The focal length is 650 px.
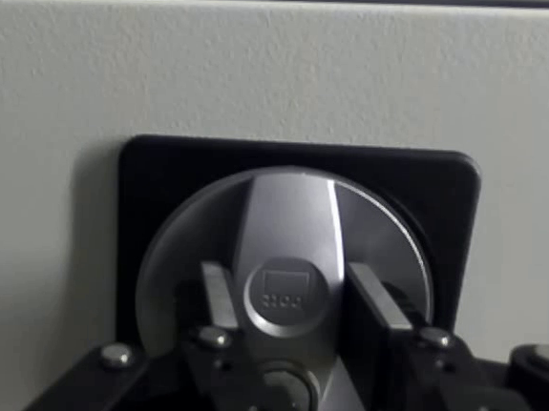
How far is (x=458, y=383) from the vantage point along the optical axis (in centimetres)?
11.5

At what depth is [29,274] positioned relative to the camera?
187 millimetres

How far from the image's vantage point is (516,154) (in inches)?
7.51

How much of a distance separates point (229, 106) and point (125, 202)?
0.039 m

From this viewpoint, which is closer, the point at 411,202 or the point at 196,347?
the point at 196,347

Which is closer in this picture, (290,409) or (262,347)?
(290,409)

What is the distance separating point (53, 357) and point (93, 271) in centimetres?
3.1

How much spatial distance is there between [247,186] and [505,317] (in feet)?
0.268

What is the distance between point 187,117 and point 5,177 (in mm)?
57

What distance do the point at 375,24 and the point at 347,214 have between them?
5.2cm

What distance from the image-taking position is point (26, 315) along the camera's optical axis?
189 mm

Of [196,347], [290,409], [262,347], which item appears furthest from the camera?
[262,347]

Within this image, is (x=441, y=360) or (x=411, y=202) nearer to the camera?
(x=441, y=360)

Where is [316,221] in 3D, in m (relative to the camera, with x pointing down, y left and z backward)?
(0.004, -0.010, -0.171)

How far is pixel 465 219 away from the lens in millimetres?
183

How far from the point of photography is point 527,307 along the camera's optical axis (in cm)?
19.5

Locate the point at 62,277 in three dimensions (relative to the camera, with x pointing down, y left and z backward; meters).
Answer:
(0.022, 0.063, -0.187)

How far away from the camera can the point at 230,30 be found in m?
0.180

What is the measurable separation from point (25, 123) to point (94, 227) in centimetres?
3.6

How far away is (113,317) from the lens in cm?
19.1

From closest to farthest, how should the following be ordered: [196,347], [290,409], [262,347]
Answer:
[290,409]
[196,347]
[262,347]

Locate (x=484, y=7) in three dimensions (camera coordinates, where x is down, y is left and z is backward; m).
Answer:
(-0.056, -0.057, -0.200)

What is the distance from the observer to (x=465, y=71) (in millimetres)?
186
